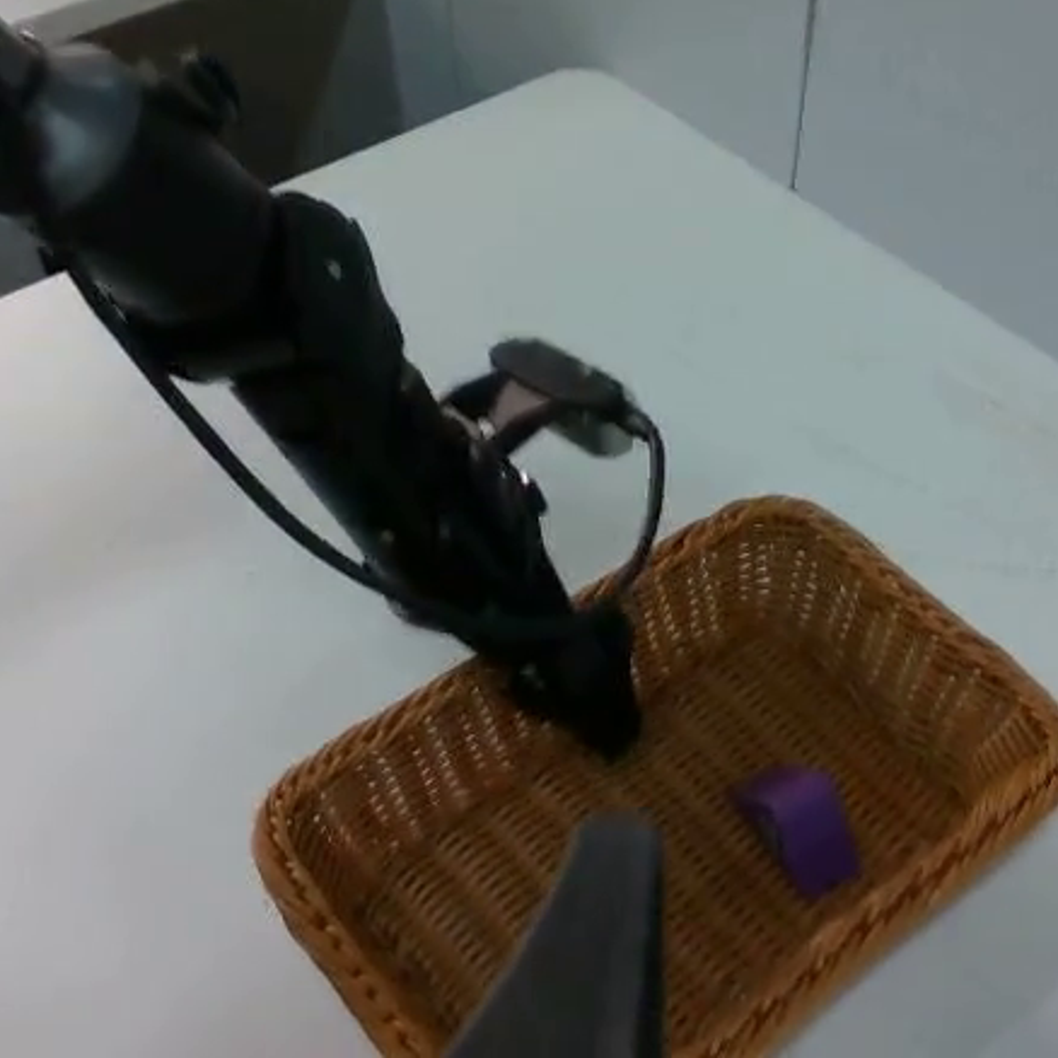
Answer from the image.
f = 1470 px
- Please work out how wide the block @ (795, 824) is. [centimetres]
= 3.5
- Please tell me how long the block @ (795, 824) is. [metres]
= 0.055
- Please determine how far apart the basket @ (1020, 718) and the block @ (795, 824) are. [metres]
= 0.103
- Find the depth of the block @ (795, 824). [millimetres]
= 601
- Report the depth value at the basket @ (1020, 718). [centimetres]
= 61.1
